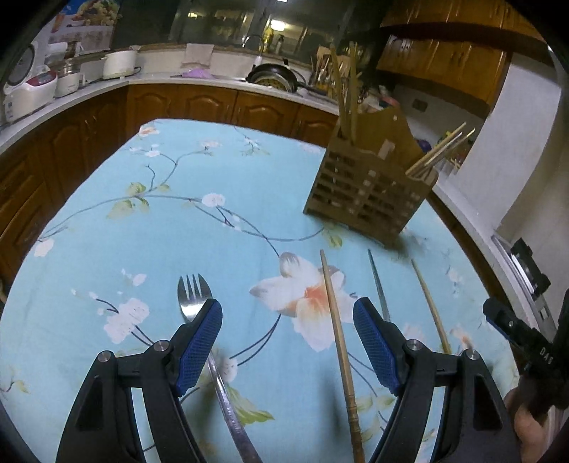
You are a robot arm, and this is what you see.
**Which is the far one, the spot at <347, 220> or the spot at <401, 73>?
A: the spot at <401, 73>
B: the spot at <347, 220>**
A: the spot at <401, 73>

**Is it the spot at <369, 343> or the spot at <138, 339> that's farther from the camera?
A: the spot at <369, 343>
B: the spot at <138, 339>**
B: the spot at <138, 339>

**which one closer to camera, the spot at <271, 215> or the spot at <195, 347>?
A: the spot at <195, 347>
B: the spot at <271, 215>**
A: the spot at <195, 347>

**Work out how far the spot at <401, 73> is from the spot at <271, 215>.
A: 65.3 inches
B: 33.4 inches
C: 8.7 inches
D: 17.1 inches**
A: 65.3 inches

